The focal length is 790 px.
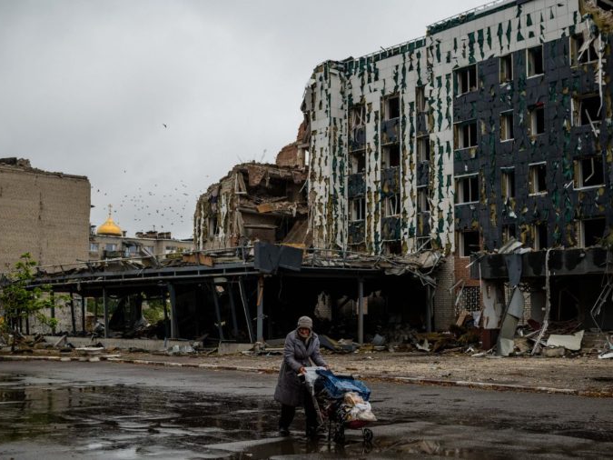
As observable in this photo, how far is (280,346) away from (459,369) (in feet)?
43.1

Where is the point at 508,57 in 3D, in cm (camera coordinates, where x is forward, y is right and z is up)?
(4279, 1103, 941)

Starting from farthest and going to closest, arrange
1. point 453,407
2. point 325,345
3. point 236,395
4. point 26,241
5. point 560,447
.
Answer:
point 26,241, point 325,345, point 236,395, point 453,407, point 560,447

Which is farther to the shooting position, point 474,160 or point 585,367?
point 474,160

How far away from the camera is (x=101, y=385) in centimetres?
1932

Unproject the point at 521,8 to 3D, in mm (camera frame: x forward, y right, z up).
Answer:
(41843, 11517, 11833)

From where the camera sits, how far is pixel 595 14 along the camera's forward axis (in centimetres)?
3839

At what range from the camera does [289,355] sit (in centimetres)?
1105

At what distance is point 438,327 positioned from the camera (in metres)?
44.5

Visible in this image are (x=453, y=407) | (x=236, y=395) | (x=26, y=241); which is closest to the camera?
(x=453, y=407)

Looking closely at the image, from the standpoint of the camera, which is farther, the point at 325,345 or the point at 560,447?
the point at 325,345

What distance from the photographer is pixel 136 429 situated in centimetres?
1141

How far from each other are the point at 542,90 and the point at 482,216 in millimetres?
7447

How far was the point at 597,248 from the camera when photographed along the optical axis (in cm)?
3160

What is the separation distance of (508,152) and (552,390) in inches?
1047

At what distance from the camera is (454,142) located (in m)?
45.1

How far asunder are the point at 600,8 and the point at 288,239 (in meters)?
26.3

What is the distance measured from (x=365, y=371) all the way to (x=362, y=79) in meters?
30.5

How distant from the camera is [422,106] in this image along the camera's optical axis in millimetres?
47233

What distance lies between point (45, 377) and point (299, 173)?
125ft

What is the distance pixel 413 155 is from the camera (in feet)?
155

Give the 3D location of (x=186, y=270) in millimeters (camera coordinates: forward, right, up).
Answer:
(38040, -5787, -1951)

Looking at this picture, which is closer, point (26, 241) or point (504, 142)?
point (504, 142)
